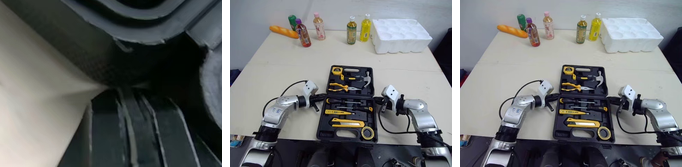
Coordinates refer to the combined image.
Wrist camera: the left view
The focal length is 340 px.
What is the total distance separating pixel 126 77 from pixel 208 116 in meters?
0.025

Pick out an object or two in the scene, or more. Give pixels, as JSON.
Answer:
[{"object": "hinge notch", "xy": [180, 68]}]

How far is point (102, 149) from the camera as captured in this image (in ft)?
0.203

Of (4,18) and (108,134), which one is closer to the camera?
(108,134)

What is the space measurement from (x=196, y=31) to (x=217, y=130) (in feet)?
0.076

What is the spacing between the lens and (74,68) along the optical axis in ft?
0.343

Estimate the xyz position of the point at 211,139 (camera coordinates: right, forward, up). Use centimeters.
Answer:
(2.2, 7.3, -1.2)

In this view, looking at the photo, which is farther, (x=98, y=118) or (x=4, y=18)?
(x=4, y=18)

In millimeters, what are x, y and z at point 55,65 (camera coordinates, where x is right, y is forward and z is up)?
(-17, 105, 6)

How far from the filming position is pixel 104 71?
0.289 ft

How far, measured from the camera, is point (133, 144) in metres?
0.063

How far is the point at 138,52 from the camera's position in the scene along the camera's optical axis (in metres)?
0.076

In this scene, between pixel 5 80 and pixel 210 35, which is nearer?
pixel 210 35

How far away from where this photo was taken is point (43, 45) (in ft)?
0.354

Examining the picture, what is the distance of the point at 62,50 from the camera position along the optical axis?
102mm

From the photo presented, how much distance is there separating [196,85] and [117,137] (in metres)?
0.022

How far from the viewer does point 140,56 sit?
7.7 cm
